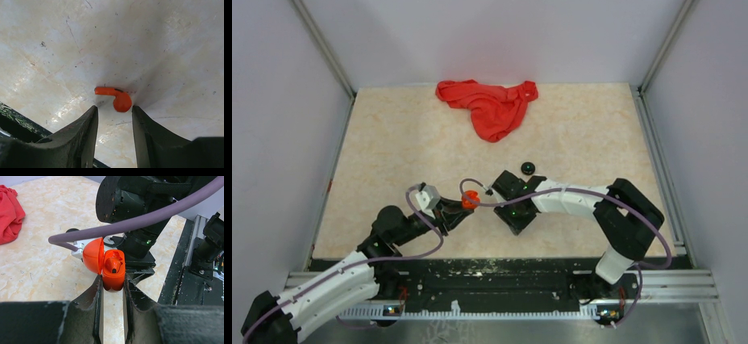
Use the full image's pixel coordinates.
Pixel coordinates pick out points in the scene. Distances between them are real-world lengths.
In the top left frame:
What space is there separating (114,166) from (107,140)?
0.055 m

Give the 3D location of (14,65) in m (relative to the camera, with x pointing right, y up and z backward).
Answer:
(-0.079, 0.015, -0.137)

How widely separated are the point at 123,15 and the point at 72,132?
0.077 m

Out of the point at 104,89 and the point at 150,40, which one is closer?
the point at 150,40

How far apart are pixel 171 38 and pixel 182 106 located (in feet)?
0.208

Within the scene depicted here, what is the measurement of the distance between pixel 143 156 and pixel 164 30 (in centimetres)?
7.9

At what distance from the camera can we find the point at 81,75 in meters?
0.135

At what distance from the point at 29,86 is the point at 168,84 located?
120 millimetres

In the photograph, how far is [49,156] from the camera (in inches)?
1.79

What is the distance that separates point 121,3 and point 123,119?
0.103 metres

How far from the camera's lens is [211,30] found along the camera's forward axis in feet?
0.336

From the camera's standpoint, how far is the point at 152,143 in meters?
0.069

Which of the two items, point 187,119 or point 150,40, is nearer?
point 150,40

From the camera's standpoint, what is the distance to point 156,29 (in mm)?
106

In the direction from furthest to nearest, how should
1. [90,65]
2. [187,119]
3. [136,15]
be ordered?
[187,119], [90,65], [136,15]

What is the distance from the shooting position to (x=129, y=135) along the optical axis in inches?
6.78

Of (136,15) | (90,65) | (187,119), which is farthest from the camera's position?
(187,119)

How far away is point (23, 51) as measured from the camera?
0.418 ft

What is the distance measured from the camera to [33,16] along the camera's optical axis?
111mm

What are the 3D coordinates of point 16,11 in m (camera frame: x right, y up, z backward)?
(-0.063, 0.048, -0.111)

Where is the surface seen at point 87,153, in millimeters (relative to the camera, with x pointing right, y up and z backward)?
(-14, -41, -97)

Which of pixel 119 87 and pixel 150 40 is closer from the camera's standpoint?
pixel 150 40

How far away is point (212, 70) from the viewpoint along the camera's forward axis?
0.118 metres
